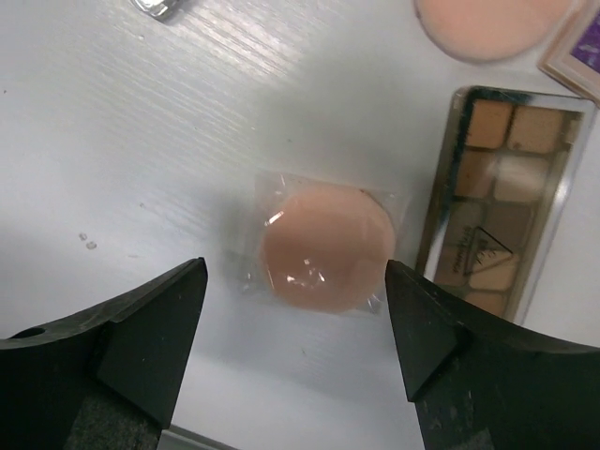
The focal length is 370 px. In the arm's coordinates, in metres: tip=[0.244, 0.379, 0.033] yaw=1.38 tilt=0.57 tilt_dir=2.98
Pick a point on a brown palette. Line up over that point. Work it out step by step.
Brown palette: at (513, 150)
Going straight down, the gripper lands at: (295, 260)
Gap right in the image ≈ 0.088 m
Gap up in the image ≈ 0.046 m
Image right, in the arm's axes = (cos(yaw), sin(yaw)) = (cos(1.38), sin(1.38)) = (0.190, 0.982)
Image up, in the arm's axes = (-sin(yaw), cos(yaw)) = (-0.982, 0.190)
Move = gap right · image right + gap up · image up = 0.088 · (0.190, 0.982) + 0.046 · (-0.982, 0.190) = (-0.028, 0.095) m
Goal = tip + move = (0.244, 0.379) + (-0.028, 0.095) = (0.216, 0.474) m
Distance to move = √((-0.028)² + 0.095²) = 0.099 m
Lined up to begin with (within 0.02 m)? 0.099 ≥ 0.02, so no
